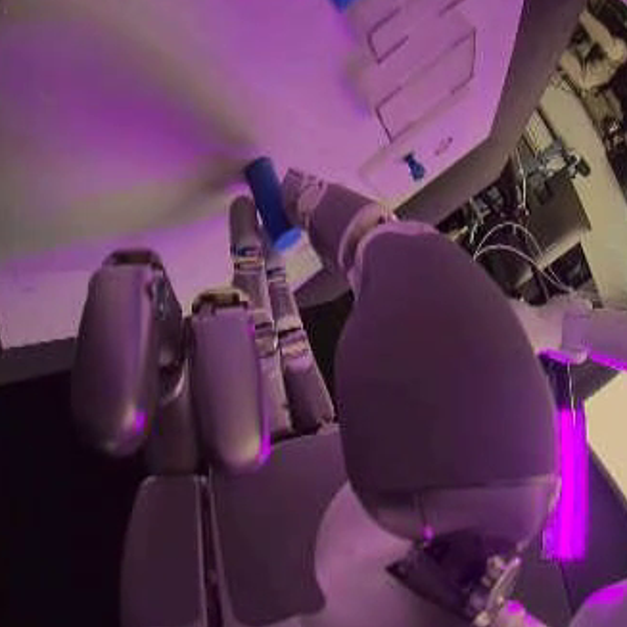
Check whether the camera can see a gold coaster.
No
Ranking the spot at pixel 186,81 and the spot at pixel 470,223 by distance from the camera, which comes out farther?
spot at pixel 470,223
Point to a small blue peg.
271,198
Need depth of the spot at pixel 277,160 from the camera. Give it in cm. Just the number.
14.5
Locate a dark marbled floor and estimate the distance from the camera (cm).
Dark marbled floor not found
